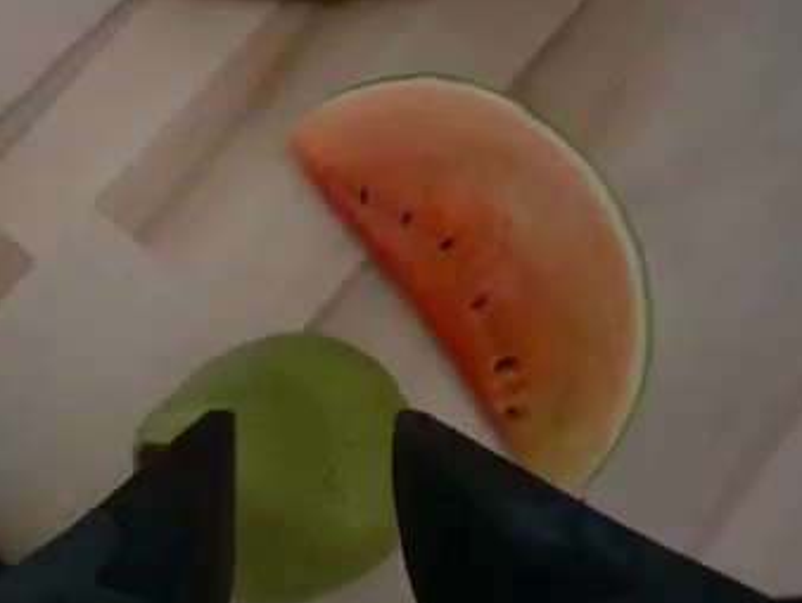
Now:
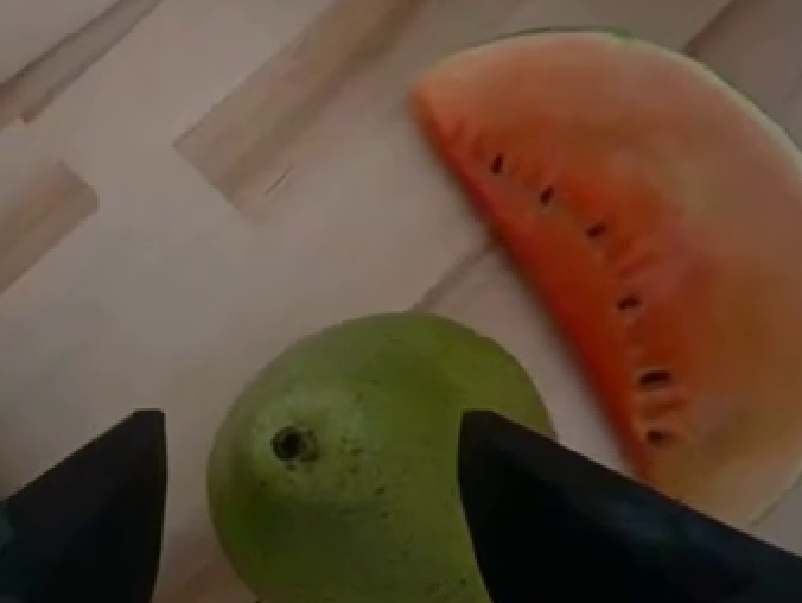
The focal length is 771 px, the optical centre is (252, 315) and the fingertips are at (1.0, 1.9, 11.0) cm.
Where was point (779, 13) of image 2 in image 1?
[597, 37]
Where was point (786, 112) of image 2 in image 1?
[601, 129]
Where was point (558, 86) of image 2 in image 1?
[405, 126]
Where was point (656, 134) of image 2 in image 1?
[484, 161]
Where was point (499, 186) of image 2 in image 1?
[368, 213]
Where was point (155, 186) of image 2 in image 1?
[81, 243]
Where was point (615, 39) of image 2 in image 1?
[445, 83]
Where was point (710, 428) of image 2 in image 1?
[550, 401]
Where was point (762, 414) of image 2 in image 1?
[586, 386]
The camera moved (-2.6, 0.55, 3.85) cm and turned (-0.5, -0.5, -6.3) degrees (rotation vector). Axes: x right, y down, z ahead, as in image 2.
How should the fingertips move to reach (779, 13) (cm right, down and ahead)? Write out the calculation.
Match in image 1: (597, 37)
Lens distortion: small
Without the rotation = (597, 37) rotated by (0.5, 0.5, 6.3) degrees = (635, 68)
Disparity in x = 635 - 779 = -144 px
Pixels from centre = 635 - 252 = 383 px
Depth = (focal length * move right - pixels from centre * move ahead) / disparity = (771 * (-2.6) - 383 * 3.85) / (-144) = (-2004.6 - 1474.55) / (-144) = -3479.15 / (-144) = 24.2 cm
Right of the camera: about 16.8 cm
Down from the camera: about -9.6 cm
Offset = (right, down, depth) - fingertips = (16.8, -9.6, 24.2) - (1.0, 1.9, 11.0) = (15.8, -11.5, 13.2) cm
If I closed now, would that point be between the fingertips? no
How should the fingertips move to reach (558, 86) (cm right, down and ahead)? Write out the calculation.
Match in image 1: (405, 126)
Lens distortion: small
Without the rotation = (405, 126) rotated by (0.5, 0.5, 6.3) degrees = (433, 137)
Disparity in x = 433 - 558 = -125 px
Pixels from centre = 433 - 252 = 181 px
Depth = (focal length * move right - pixels from centre * move ahead) / disparity = (771 * (-2.6) - 181 * 3.85) / (-125) = (-2004.6 - 696.85) / (-125) = -2701.45 / (-125) = 21.6 cm
Right of the camera: about 8.7 cm
Down from the camera: about -6.5 cm
Offset = (right, down, depth) - fingertips = (8.7, -6.5, 21.6) - (1.0, 1.9, 11.0) = (7.7, -8.4, 10.6) cm
If I closed now, would that point be between the fingertips? no
